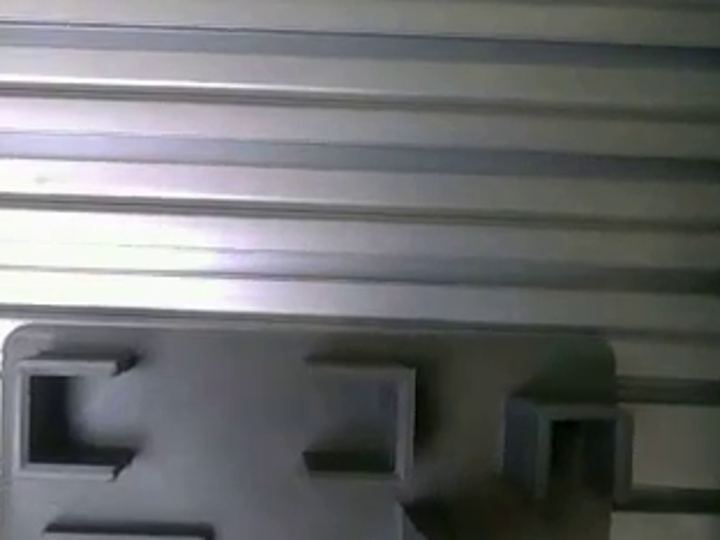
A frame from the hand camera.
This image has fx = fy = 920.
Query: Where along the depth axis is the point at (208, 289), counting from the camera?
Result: Close to 32.4cm.
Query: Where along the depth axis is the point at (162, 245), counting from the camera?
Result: Close to 32.3cm.
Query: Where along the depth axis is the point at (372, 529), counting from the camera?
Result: Close to 32.1cm.
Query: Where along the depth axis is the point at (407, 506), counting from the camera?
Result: Close to 32.3cm.
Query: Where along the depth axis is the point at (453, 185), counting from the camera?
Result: Close to 33.5cm.
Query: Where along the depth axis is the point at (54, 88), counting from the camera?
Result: Close to 32.0cm.
